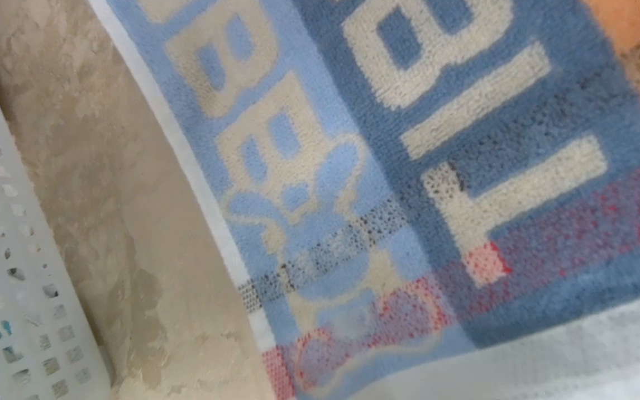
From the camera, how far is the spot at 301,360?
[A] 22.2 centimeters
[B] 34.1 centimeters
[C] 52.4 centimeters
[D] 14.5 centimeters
[D]
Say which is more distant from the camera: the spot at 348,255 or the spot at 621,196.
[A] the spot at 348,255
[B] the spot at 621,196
[A]
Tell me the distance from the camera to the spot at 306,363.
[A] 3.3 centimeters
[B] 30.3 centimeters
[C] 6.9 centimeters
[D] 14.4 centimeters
[D]
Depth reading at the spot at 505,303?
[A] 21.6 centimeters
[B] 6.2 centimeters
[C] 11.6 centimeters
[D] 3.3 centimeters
[C]
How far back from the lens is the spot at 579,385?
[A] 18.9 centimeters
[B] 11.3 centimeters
[B]
